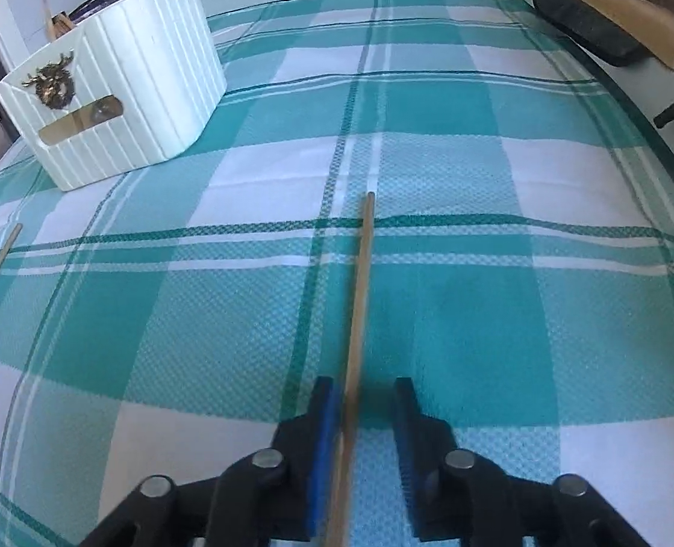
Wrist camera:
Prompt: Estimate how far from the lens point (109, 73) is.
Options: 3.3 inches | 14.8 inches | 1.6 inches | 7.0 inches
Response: 7.0 inches

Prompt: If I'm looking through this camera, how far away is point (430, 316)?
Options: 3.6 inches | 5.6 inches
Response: 5.6 inches

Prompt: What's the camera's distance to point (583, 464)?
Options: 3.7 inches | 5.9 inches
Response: 3.7 inches

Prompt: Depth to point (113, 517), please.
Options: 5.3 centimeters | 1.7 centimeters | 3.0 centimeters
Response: 5.3 centimeters

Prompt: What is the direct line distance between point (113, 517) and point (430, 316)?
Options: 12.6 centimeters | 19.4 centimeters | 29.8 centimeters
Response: 12.6 centimeters

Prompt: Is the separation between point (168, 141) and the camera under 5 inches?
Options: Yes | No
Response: No

